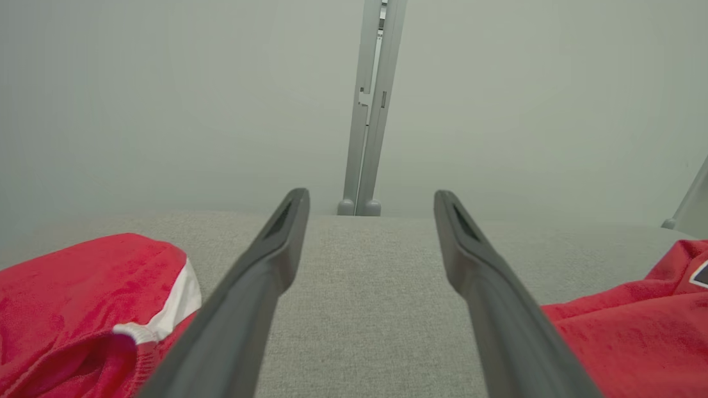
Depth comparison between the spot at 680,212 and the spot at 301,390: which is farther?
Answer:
The spot at 680,212.
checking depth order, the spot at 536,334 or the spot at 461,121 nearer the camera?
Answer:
The spot at 536,334 is closer to the camera.
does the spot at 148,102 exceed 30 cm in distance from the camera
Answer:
Yep.
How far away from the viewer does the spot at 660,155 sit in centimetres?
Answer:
Its depth is about 81.1 cm.
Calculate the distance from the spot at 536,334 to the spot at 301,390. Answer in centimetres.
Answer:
Close to 20.2 cm.
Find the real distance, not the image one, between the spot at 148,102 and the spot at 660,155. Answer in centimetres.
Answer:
My estimate is 127.0 cm.
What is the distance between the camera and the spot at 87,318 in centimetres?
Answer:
The depth is 21.3 cm.
